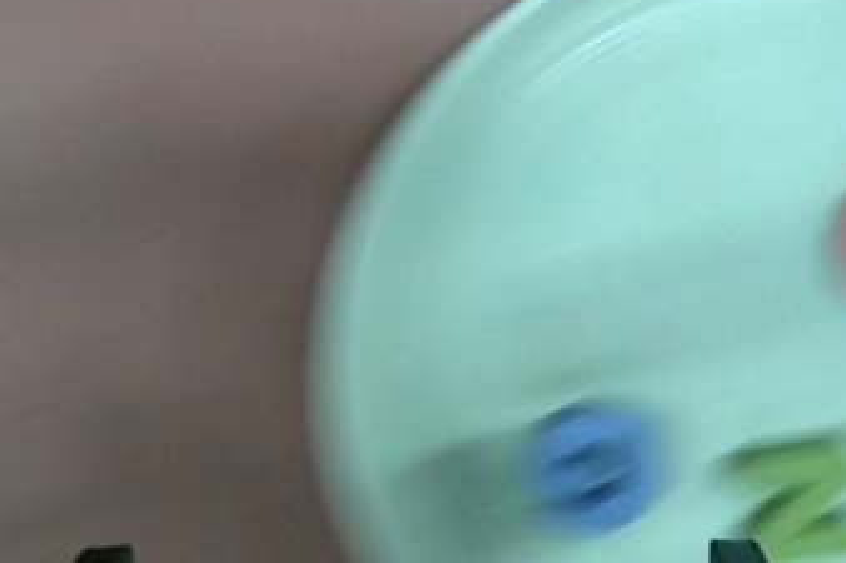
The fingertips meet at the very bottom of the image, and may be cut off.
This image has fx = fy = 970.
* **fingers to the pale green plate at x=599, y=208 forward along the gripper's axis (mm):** 61
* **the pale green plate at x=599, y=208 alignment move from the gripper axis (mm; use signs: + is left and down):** (-37, -53)
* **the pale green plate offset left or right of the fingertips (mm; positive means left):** -37
